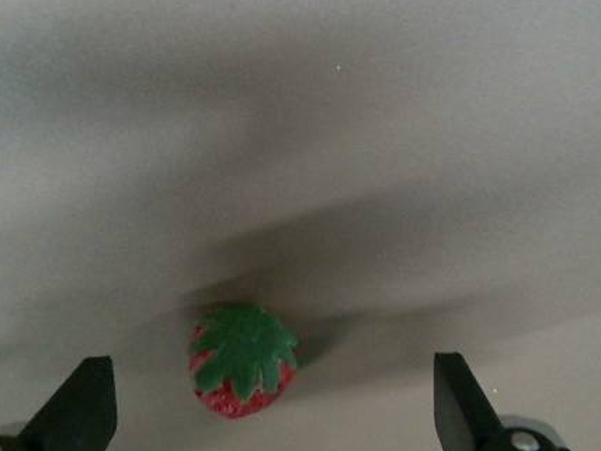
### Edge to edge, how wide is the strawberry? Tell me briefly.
The strawberry is approximately 3.0 cm in width.

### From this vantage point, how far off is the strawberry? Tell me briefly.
The strawberry is at a depth of 15.0 cm.

